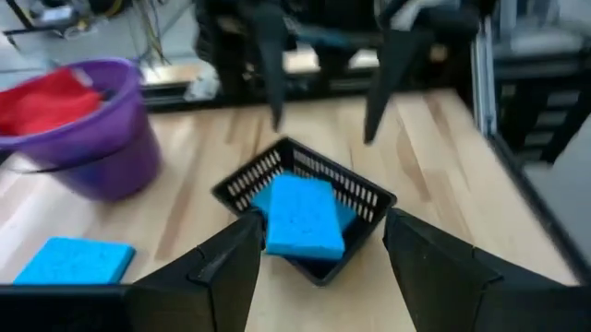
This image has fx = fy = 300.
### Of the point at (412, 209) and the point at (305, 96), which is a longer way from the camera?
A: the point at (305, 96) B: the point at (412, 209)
A: the point at (305, 96)

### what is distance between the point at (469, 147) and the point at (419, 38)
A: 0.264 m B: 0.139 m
A: 0.264 m

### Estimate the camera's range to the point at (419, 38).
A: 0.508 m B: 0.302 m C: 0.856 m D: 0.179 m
D: 0.179 m

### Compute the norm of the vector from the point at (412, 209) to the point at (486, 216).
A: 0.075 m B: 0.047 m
A: 0.075 m

